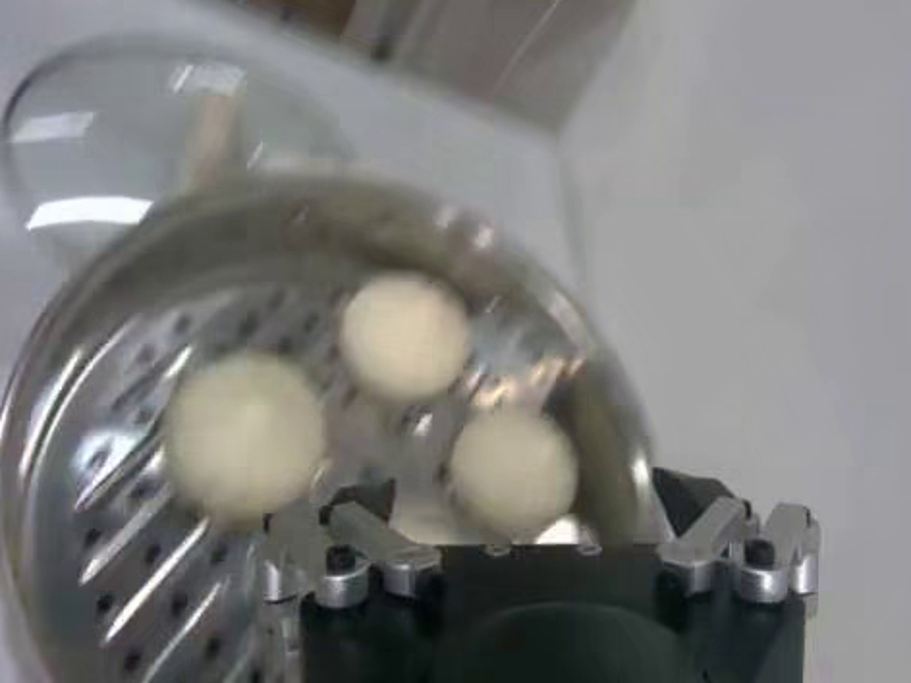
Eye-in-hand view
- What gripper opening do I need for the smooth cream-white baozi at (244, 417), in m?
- Maybe 0.066m.
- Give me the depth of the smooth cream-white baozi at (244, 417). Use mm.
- That's 272mm.
